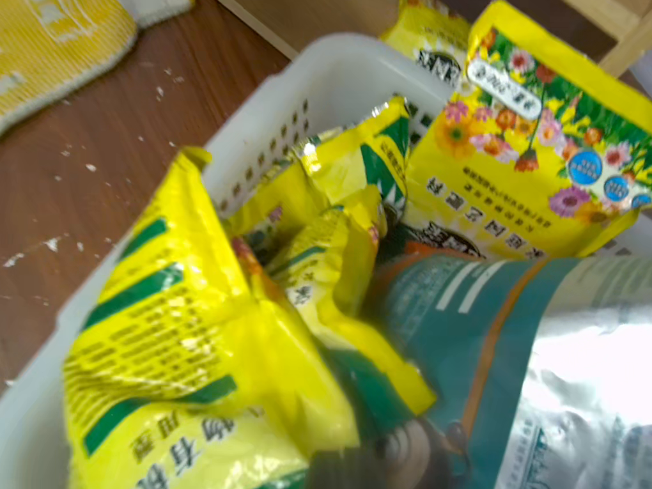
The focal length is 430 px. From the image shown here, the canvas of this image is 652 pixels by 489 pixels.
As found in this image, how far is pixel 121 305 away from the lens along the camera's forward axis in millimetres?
128

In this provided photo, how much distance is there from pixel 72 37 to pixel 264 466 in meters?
0.348

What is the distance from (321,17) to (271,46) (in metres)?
0.056

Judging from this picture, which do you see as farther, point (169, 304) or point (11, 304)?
point (11, 304)

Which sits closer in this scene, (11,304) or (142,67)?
(11,304)

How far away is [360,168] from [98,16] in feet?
0.833

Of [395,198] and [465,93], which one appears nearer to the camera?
[465,93]

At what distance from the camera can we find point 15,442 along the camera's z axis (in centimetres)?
14.7

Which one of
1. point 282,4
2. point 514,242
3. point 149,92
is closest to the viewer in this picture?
point 514,242

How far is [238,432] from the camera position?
0.098 meters

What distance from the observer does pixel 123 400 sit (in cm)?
11.3

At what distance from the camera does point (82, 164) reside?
0.295 metres

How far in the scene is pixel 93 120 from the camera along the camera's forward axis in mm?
310

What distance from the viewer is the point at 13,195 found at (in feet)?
0.901

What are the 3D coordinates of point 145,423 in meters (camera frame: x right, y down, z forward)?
(-0.044, 0.041, 0.106)

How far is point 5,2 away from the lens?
12.47 inches

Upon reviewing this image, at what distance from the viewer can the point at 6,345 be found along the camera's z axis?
24.5 centimetres

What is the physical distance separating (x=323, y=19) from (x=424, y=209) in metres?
0.237

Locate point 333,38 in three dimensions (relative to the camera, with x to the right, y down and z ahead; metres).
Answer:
(0.005, -0.115, 0.253)

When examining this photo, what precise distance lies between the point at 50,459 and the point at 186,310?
8.6 cm

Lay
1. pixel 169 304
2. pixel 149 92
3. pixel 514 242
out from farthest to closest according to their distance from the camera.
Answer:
1. pixel 149 92
2. pixel 514 242
3. pixel 169 304

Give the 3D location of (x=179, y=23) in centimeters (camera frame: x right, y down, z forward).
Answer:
(-12.8, -18.1, 36.7)

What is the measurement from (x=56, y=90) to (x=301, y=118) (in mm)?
194
